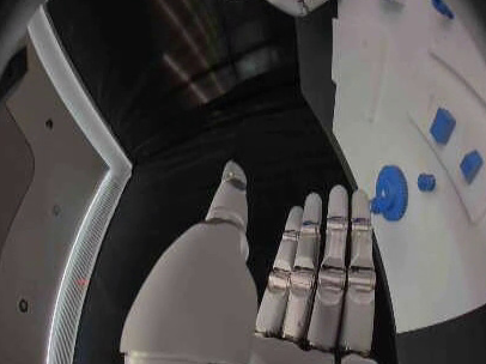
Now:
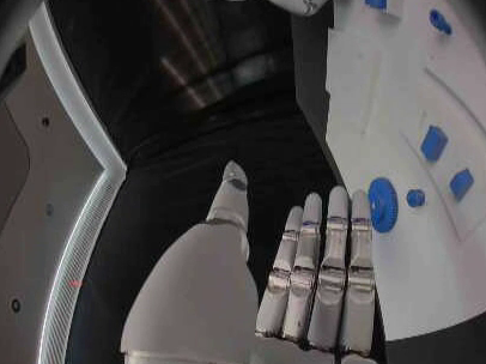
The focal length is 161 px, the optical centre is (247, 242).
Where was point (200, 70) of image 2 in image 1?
[202, 65]
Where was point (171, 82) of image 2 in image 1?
[174, 78]
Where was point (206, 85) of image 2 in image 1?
[209, 80]
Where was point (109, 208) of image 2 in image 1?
[115, 207]
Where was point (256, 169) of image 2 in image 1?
[262, 162]
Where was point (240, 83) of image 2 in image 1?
[243, 76]
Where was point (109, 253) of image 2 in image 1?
[116, 250]
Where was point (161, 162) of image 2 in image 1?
[166, 158]
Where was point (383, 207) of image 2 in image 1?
[393, 195]
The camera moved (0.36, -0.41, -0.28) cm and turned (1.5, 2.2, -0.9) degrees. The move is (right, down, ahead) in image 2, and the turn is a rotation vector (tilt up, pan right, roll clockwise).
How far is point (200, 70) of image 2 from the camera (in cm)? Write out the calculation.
Match in image 1: (202, 65)
Lens distortion: too large to triangulate
Estimated depth: about 91.1 cm
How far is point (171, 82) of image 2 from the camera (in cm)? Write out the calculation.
Match in image 1: (174, 78)
Lens distortion: too large to triangulate
Estimated depth: about 94.5 cm
